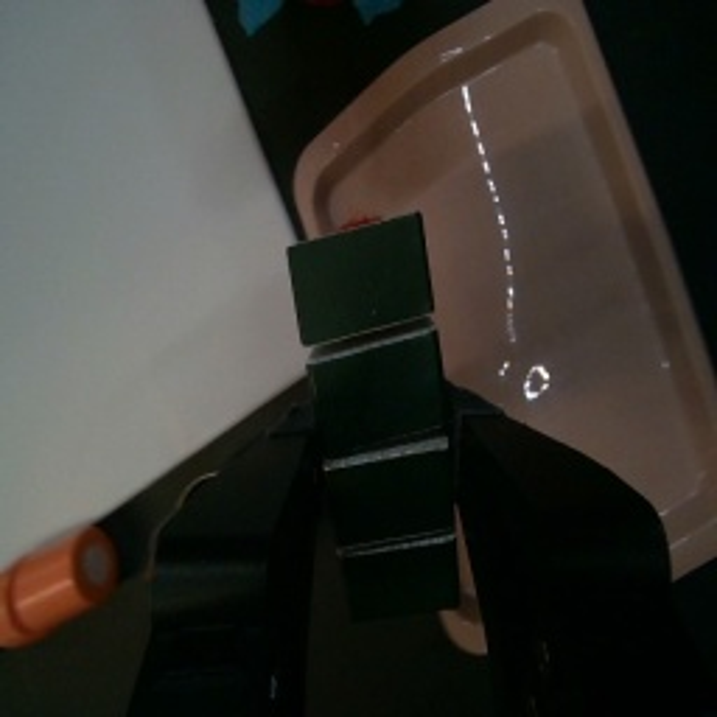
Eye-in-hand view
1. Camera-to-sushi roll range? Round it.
about 11 cm
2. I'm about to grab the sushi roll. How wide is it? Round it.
about 3 cm
